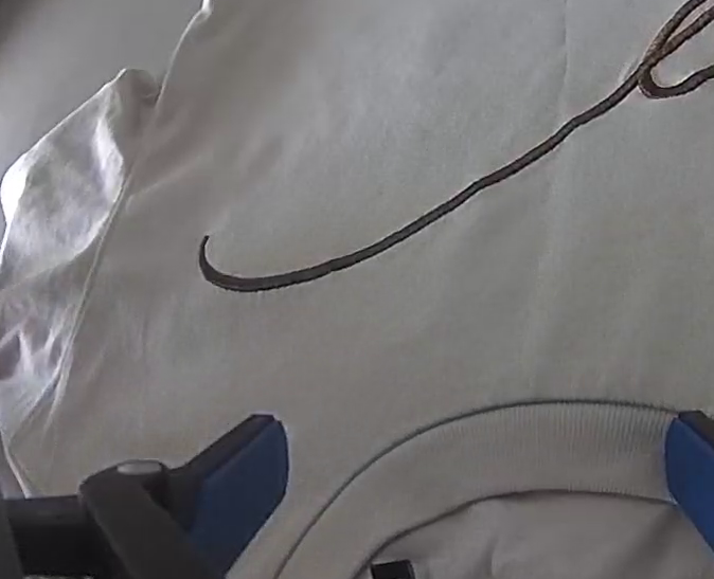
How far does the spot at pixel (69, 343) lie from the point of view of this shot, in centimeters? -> 29.0 centimeters
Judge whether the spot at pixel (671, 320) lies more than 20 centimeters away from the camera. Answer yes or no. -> no
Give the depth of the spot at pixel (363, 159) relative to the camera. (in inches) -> 9.6 inches
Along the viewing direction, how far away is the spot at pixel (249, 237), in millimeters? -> 260 millimeters
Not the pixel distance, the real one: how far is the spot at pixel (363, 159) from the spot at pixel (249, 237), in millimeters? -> 47 millimeters
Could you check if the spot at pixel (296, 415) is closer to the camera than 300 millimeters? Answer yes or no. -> yes
